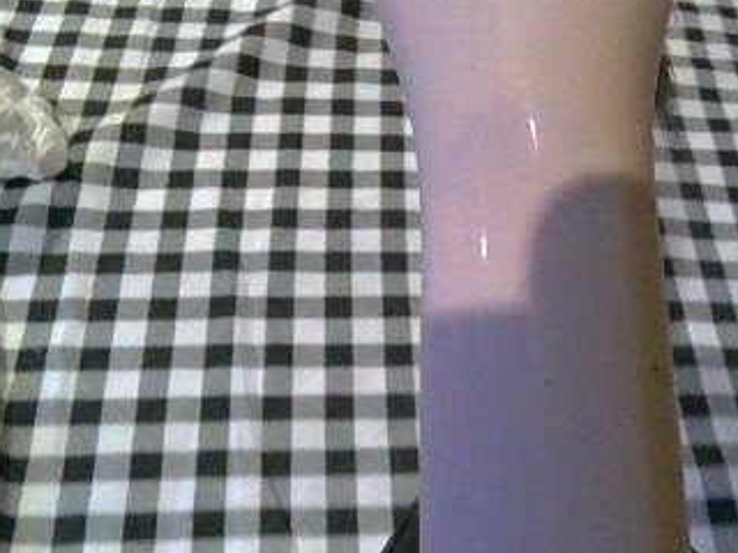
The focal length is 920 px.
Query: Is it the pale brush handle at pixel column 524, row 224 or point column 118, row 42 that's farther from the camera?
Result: point column 118, row 42
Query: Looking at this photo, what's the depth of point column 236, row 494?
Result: 0.292 m
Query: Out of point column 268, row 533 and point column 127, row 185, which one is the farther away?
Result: point column 127, row 185
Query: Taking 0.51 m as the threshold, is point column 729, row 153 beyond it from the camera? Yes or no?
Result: no
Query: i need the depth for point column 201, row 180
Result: 0.370 m
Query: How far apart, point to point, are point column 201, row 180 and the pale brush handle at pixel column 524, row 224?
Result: 0.303 m
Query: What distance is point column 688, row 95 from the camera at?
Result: 0.411 m
